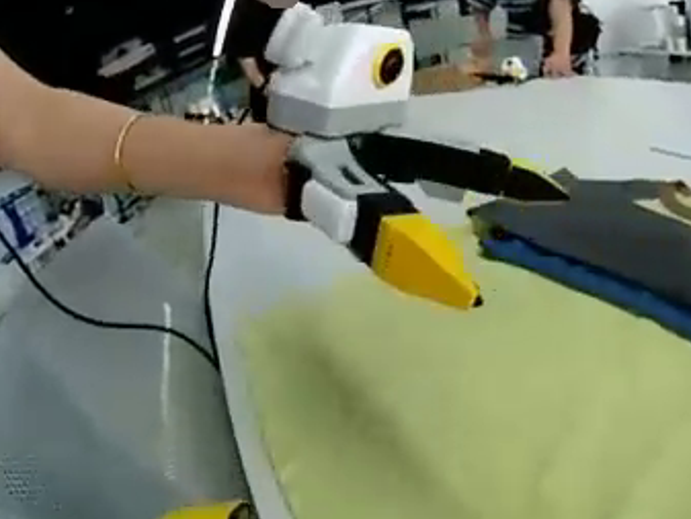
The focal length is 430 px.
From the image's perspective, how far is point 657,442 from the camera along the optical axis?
0.483 feet

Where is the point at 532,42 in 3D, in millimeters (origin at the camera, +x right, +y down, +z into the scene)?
(637, -855, 1404)

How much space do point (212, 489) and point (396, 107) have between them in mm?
256

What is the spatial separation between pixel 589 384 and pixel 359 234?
5.71 inches

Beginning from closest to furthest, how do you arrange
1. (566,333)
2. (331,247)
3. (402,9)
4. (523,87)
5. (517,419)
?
(517,419) < (566,333) < (331,247) < (523,87) < (402,9)

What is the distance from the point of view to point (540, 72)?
4.539ft

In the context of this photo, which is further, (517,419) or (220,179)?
(220,179)

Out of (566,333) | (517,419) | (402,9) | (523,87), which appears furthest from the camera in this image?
(402,9)

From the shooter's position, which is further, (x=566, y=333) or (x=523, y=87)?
(x=523, y=87)

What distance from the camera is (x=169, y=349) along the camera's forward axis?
348mm

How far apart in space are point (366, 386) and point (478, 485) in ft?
0.346

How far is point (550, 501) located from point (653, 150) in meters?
0.517

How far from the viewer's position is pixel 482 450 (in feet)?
0.614

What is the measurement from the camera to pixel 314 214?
20.9 cm

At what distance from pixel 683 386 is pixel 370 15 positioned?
6.341 metres

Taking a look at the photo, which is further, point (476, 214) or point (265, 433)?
point (476, 214)

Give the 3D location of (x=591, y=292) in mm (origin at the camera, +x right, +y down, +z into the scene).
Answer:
(168, 21, 264)

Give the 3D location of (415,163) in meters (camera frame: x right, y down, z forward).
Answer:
(0.042, -0.062, 0.271)

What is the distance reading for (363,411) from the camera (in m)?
0.245

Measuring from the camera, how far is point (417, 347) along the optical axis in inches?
11.04

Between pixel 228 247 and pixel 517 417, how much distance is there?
532 millimetres

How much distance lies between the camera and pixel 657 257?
260mm

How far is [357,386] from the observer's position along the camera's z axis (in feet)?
0.876
